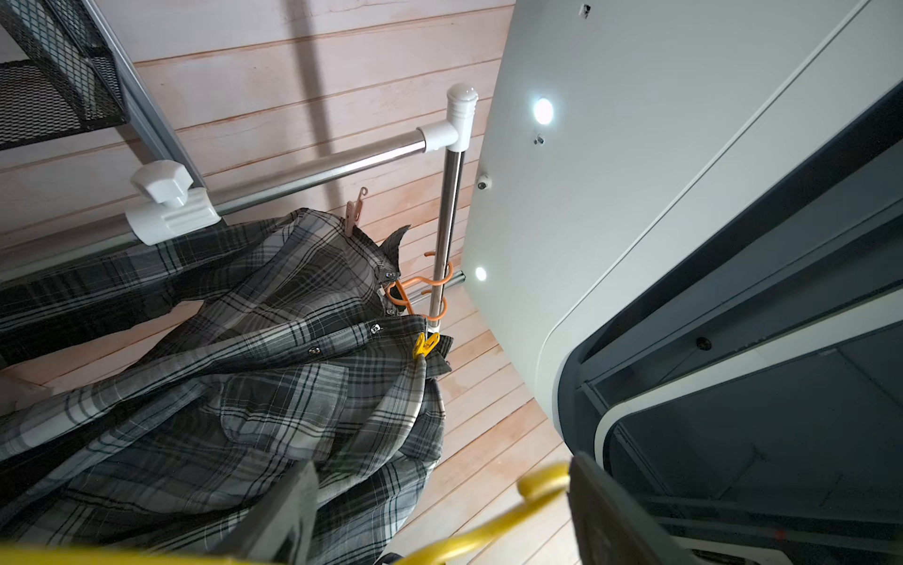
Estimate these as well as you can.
How big is the sideways gap from the hand to the yellow clothespin at (424, 344), and which way?
Answer: 1.0 inches left
For alignment with the pale pink clothespin at (352, 208), what lateral step should the arm take?
Answer: 5.4 inches left
I'd like the distance from the camera to the yellow clothespin at (424, 344).
Answer: 16.3 inches
How far into the scene is the pale pink clothespin at (352, 208), counting from the camera?
Answer: 18.9 inches
